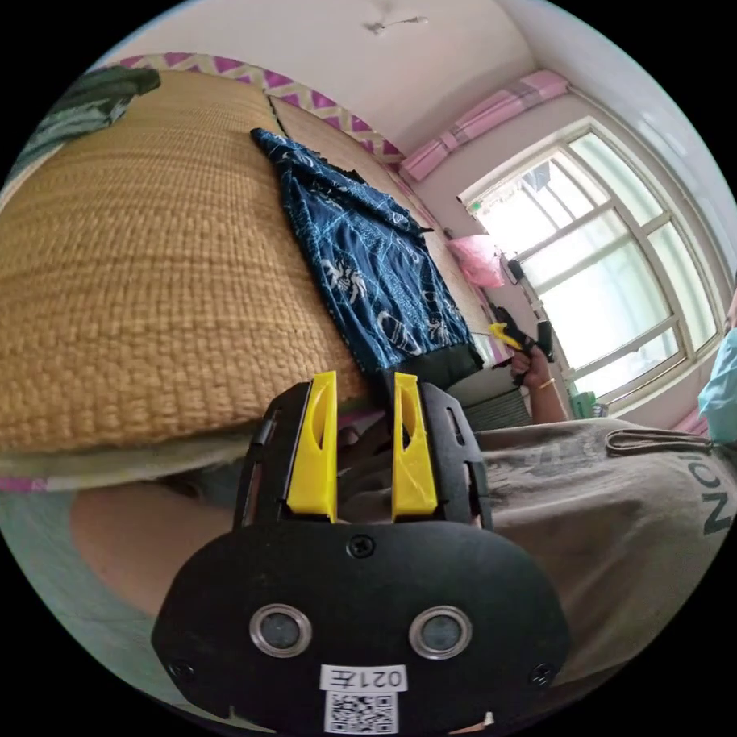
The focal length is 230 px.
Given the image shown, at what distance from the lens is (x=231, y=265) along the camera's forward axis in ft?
0.630

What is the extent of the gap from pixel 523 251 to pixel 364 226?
1.773m

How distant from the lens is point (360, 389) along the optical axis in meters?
0.260

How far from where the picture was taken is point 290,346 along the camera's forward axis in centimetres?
21.0

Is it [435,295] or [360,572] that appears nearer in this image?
[360,572]

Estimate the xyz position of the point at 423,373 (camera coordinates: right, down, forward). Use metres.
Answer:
(0.093, 0.009, 0.376)

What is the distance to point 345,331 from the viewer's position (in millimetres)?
271

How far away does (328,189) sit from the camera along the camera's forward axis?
376 mm

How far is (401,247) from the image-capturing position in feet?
1.735

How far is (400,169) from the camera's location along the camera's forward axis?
5.764 feet

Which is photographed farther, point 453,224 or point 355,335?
point 453,224

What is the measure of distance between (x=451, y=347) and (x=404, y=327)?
8.10 inches

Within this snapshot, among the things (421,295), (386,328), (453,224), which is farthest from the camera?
(453,224)

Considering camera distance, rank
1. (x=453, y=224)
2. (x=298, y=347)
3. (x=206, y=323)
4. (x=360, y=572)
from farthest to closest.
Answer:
(x=453, y=224) > (x=298, y=347) > (x=206, y=323) > (x=360, y=572)

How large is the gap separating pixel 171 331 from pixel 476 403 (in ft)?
6.359

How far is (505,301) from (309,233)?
172.5cm

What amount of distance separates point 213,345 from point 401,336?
0.261m

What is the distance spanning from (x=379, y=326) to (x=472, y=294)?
3.086 ft

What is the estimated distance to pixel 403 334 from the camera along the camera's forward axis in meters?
0.352

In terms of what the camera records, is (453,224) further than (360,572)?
Yes

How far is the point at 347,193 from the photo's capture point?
1.315ft

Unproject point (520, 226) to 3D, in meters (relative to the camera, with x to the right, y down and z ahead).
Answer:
(1.277, -1.202, 1.428)

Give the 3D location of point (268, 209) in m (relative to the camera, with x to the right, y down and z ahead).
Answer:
(-0.147, -0.234, 0.266)
